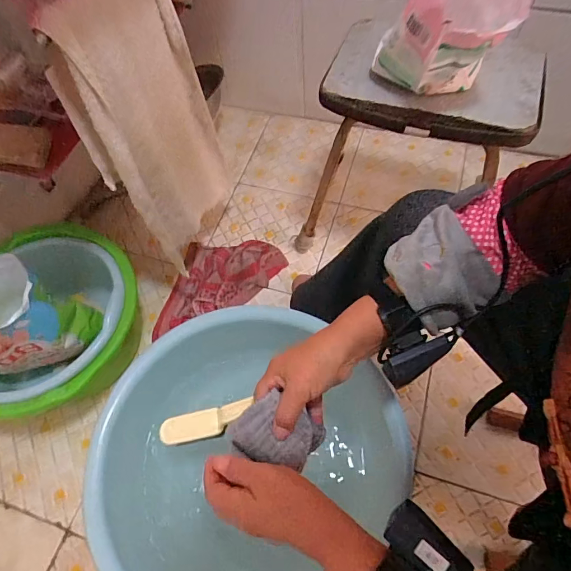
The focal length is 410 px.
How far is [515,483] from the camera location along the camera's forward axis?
73.7cm

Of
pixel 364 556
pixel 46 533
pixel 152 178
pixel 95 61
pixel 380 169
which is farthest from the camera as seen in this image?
pixel 380 169

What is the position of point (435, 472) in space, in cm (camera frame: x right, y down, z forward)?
(28.2, 35.1, 76.3)

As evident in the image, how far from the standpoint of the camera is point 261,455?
416 millimetres

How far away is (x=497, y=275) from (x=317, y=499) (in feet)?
0.870

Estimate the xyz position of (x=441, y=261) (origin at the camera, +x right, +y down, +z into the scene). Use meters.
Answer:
(0.153, -0.024, 0.397)

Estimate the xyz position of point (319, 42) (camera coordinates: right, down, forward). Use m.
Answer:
(0.090, -0.647, 1.085)

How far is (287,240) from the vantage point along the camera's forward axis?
40.84 inches

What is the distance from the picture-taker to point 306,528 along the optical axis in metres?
0.337

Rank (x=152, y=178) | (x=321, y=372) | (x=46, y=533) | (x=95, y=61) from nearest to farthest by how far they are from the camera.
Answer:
(x=321, y=372)
(x=95, y=61)
(x=152, y=178)
(x=46, y=533)

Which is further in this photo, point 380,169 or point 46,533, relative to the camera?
point 380,169

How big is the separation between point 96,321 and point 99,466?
34.1 cm

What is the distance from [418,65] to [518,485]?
2.380 feet

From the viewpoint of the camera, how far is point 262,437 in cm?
41.5

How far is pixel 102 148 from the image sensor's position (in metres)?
0.584

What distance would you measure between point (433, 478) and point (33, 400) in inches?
28.89

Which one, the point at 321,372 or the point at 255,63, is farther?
the point at 255,63

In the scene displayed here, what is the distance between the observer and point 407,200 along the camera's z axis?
48.3cm

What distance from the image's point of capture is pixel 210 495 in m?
0.379

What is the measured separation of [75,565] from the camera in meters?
0.732

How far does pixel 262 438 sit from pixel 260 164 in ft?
3.028

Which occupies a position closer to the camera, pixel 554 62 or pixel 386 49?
pixel 386 49

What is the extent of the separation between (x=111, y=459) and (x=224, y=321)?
25.0cm
